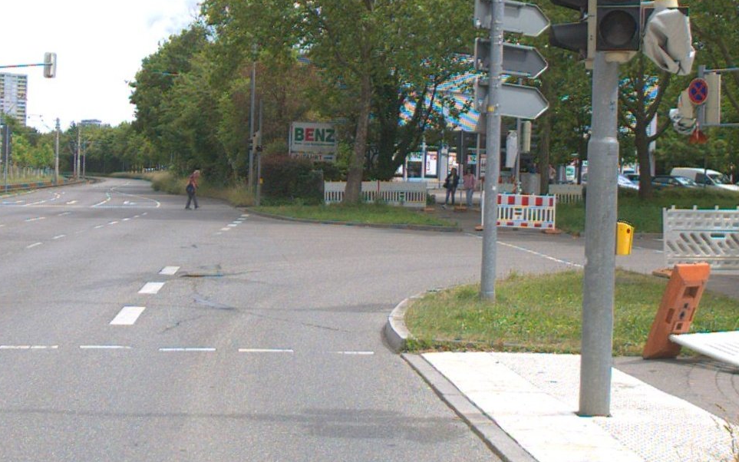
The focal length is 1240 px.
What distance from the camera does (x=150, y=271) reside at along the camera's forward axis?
18655mm

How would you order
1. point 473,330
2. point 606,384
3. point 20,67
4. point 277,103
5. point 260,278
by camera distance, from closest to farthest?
point 606,384 < point 473,330 < point 260,278 < point 20,67 < point 277,103

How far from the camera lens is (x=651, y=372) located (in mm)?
10335

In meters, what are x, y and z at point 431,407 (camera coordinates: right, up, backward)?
(0.42, -1.15, -8.59)

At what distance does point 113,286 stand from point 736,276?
391 inches

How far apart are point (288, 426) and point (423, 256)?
16456 millimetres

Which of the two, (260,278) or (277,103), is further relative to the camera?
(277,103)

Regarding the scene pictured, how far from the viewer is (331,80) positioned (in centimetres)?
4930

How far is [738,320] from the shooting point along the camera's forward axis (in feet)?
44.0

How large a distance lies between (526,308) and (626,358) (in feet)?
8.49

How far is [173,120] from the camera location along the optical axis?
74228mm

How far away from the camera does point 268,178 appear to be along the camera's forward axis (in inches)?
2100

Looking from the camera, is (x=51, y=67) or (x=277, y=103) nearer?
(x=51, y=67)

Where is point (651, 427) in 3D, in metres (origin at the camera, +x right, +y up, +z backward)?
(1.68, -1.13, -7.69)

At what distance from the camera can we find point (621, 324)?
12582mm

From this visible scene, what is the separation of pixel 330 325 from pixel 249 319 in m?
0.86

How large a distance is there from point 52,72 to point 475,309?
4198cm

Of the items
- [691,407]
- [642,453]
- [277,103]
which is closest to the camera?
[642,453]

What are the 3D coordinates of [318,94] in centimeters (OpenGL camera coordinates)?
(-219, 554, -5286)

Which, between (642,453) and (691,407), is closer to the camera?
(642,453)

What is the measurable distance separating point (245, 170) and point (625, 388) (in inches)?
2092

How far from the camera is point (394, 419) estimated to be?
810cm

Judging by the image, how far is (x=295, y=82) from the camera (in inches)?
2009
